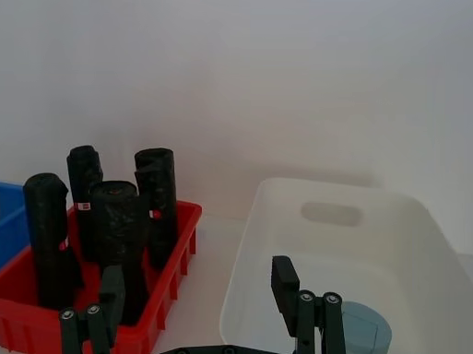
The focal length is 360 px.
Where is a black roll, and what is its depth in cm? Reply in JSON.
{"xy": [58, 277], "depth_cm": 39.3}
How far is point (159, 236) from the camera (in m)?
0.46
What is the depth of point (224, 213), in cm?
61.6
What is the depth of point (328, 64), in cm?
48.1
